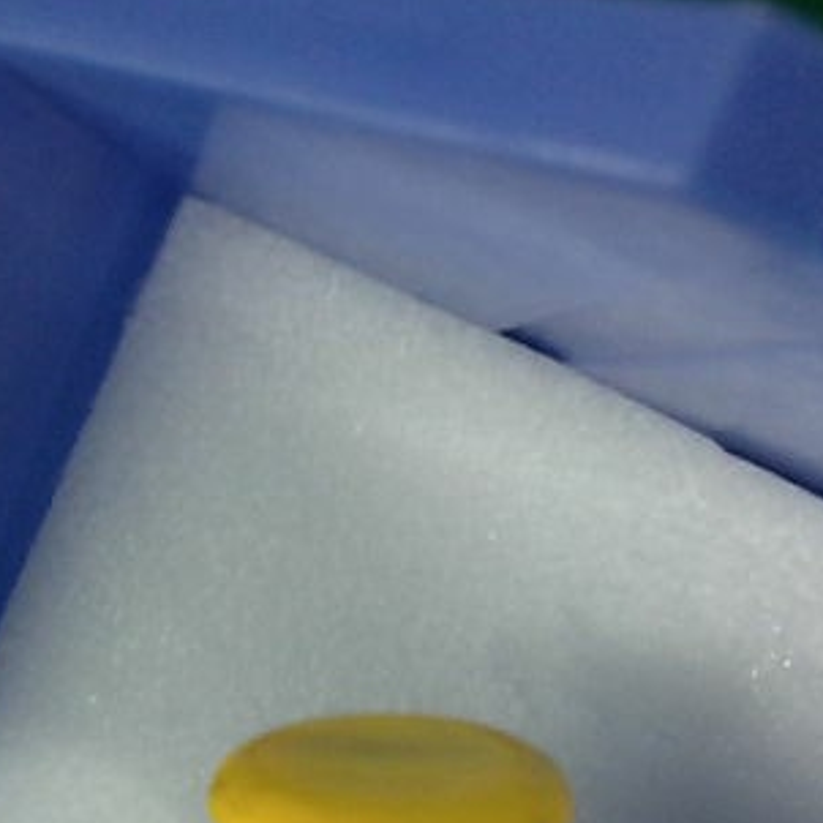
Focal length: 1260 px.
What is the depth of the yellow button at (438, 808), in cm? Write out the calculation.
Actual size ≈ 4.2 cm
Endpoints: (211, 808), (570, 808)
Size in the image = 570 - 211 = 359 px
Distance = focal length · actual size / size in the image = 1260 · 4.2 / 359 = 14.7 cm
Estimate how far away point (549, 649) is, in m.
0.219
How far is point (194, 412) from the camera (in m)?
0.214
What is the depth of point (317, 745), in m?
0.153
